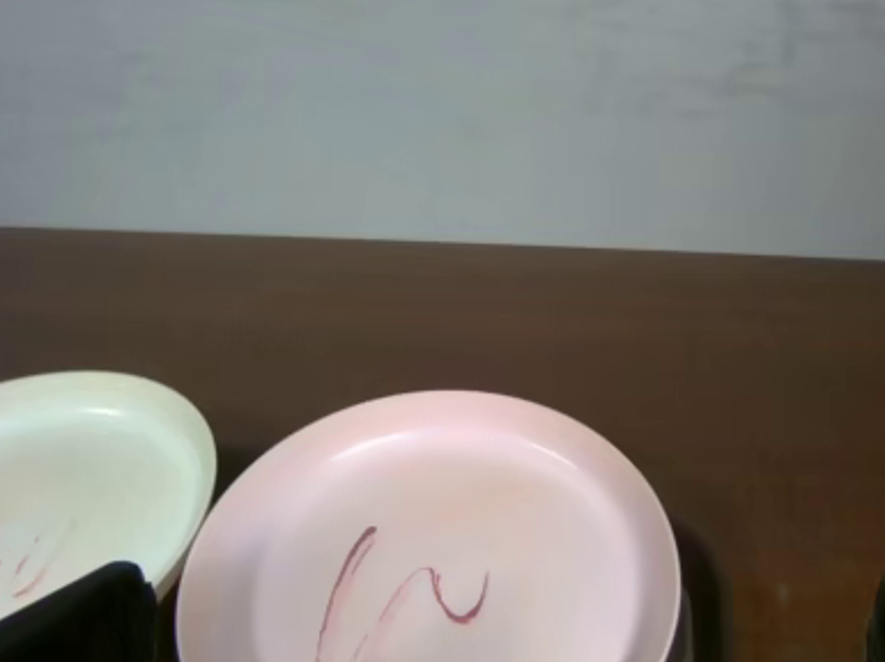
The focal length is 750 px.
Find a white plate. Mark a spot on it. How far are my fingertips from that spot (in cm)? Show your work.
Where the fingertips would meet: pixel (504, 604), depth ≈ 9.5 cm
White plate: pixel (433, 575), depth ≈ 29.2 cm
Forward = object depth - fingertip depth = 29.2 - 9.5 = 19.7 cm
Right of the fingertips ≈ -2.8 cm
Down from the fingertips ≈ 6.1 cm
Total distance = √(forward² + right² + down²) = √(19.7² + (-2.8)² + 6.1²) = 20.8 cm
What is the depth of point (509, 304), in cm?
51.4
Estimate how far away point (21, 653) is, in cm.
7.1
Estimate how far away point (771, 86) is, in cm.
50.4
